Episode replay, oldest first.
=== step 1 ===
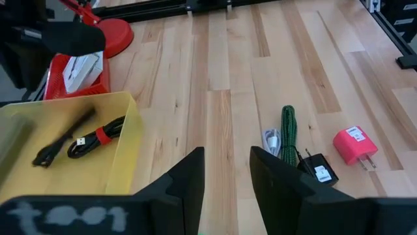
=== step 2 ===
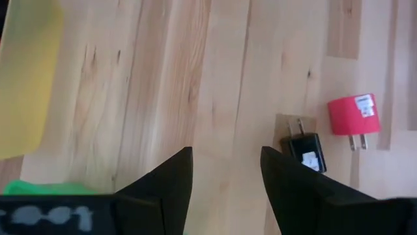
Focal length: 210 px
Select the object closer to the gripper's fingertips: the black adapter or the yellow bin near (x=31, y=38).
black adapter
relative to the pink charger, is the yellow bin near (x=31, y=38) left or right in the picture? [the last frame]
left
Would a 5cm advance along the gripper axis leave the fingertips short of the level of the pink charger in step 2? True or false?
True.
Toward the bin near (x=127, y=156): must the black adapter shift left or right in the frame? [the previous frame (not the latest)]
left
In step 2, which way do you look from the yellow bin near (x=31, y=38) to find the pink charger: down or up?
down
